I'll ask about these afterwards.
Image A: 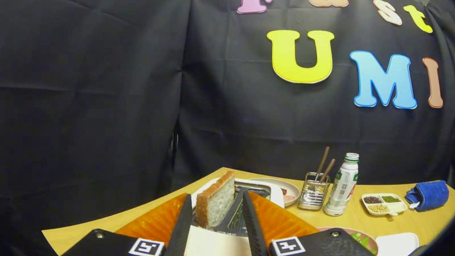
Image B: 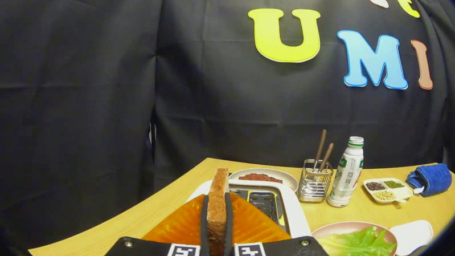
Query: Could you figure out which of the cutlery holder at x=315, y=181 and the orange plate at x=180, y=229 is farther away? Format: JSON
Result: {"answer": "cutlery holder"}
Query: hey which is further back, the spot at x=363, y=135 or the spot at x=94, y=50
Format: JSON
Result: {"answer": "spot at x=363, y=135"}
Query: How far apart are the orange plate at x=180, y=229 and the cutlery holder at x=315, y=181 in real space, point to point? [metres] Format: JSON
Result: {"answer_m": 0.449}
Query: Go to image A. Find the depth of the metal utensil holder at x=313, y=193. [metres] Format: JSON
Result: {"answer_m": 0.485}
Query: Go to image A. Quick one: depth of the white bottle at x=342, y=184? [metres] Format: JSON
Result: {"answer_m": 0.407}
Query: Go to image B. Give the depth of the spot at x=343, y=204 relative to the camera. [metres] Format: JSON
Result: {"answer_m": 0.383}
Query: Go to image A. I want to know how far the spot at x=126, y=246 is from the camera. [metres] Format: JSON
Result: {"answer_m": 0.055}
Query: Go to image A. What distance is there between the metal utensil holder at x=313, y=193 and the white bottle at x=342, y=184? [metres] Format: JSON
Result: {"answer_m": 0.104}
